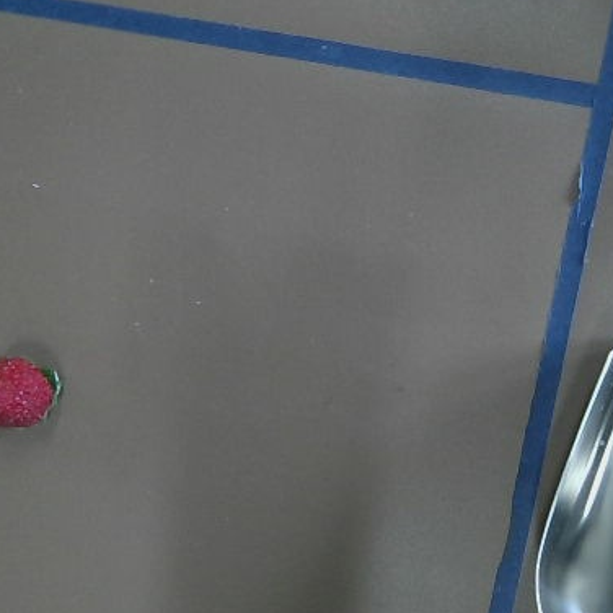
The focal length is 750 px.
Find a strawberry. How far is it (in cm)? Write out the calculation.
Location: (15, 393)
Opposite edges: (15, 357), (15, 426)
Size in the image = 426 - 357 = 69 px
Physical size: about 3.0 cm
Distance = focal length * physical size / size in the image = 750 * 3.0 / 69 = 32.6 cm
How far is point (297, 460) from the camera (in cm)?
33.3
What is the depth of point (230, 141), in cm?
33.0
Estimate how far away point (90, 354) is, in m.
0.339
